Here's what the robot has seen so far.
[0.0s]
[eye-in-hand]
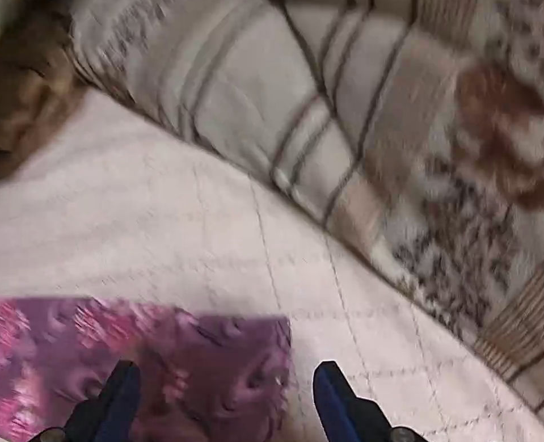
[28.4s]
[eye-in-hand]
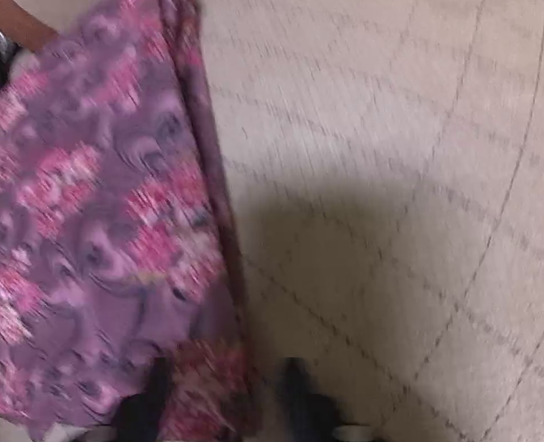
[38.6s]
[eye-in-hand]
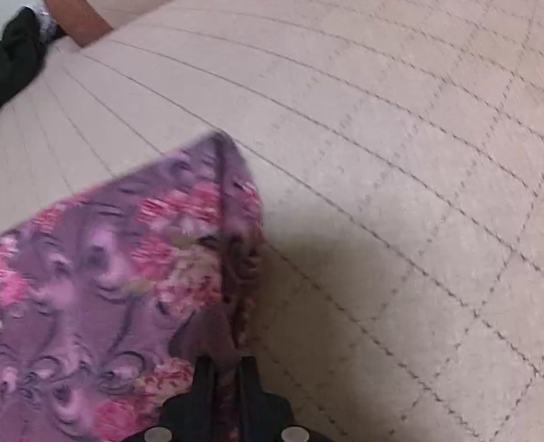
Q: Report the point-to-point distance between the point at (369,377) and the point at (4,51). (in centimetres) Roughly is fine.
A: Roughly 62 cm.
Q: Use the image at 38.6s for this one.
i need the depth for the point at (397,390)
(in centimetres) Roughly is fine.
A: The camera is 10 cm from the point at (397,390).
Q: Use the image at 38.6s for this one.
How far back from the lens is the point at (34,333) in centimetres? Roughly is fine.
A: About 12 cm.
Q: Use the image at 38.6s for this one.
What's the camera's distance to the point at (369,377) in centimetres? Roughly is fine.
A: Depth: 11 cm.
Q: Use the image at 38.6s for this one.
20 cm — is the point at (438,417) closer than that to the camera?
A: yes
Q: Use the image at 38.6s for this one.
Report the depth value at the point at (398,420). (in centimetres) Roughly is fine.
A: About 10 cm.
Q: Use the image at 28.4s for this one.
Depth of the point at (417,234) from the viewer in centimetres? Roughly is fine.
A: 11 cm, roughly.
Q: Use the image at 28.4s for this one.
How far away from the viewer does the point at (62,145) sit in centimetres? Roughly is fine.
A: Estimated at 20 cm.
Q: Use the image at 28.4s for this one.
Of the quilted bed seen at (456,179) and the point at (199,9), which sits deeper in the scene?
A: That would be the point at (199,9).
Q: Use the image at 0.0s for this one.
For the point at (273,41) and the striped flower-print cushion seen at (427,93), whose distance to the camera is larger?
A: The point at (273,41) is the more distant one.
